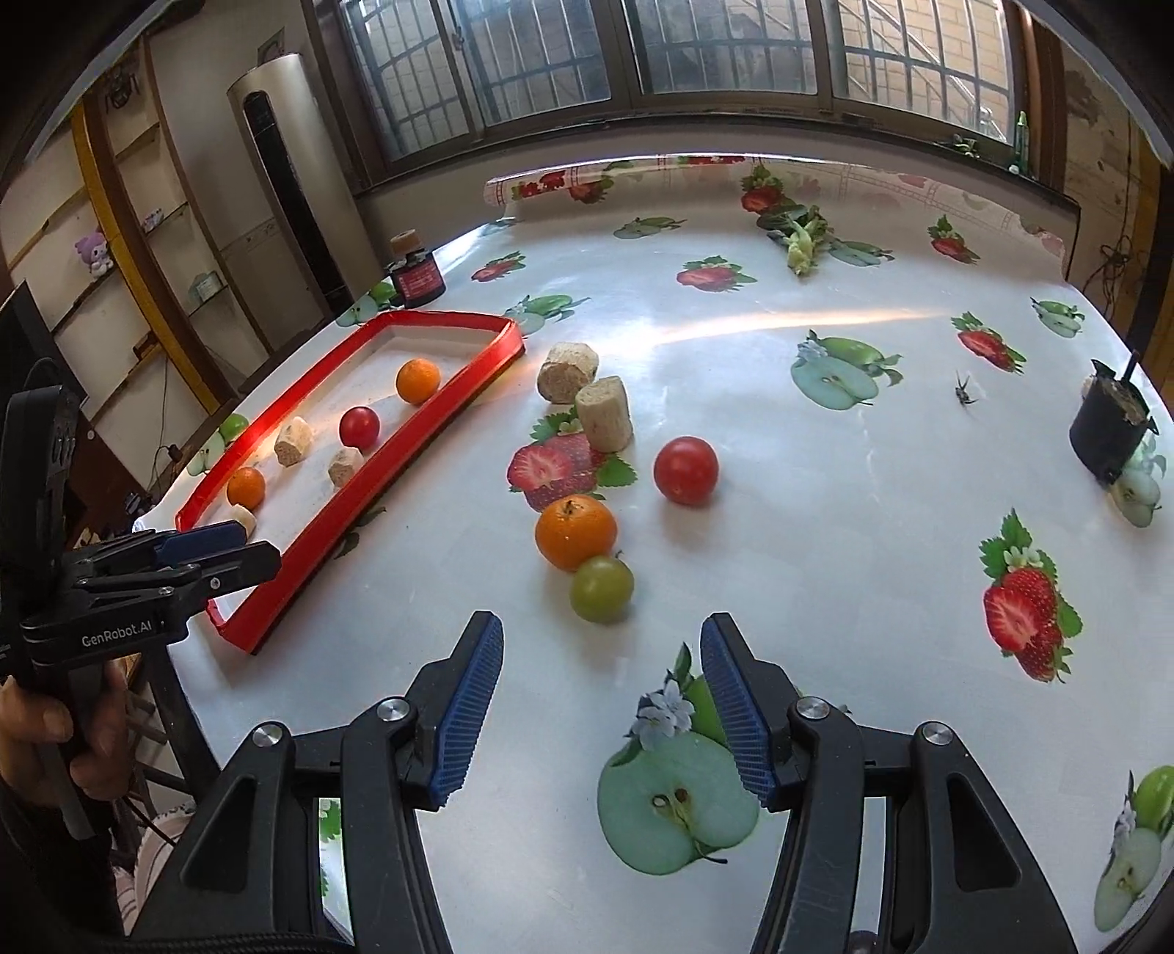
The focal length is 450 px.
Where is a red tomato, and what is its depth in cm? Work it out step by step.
Location: (687, 461)
Opposite edges: (675, 502), (697, 438)
Span in pixels = √((697 - 675)² + (502 - 438)²) = 68 px
Physical span ≈ 3.2 cm
Distance = focal length × physical span / span in pixels = 450 × 3.2 / 68 = 21.2 cm
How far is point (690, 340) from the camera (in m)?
0.308
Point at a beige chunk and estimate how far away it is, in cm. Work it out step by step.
Location: (605, 419)
Opposite edges: (597, 381), (611, 451)
Span in pixels = √((611 - 597)² + (451 - 381)²) = 71 px
Physical span ≈ 3.9 cm
Distance = focal length × physical span / span in pixels = 450 × 3.9 / 71 = 24.7 cm
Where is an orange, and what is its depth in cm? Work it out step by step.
Location: (577, 528)
Opposite edges: (538, 549), (611, 513)
Span in pixels = √((611 - 538)² + (549 - 513)²) = 81 px
Physical span ≈ 3.5 cm
Distance = focal length × physical span / span in pixels = 450 × 3.5 / 81 = 19.4 cm
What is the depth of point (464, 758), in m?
0.079
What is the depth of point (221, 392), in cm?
150.2
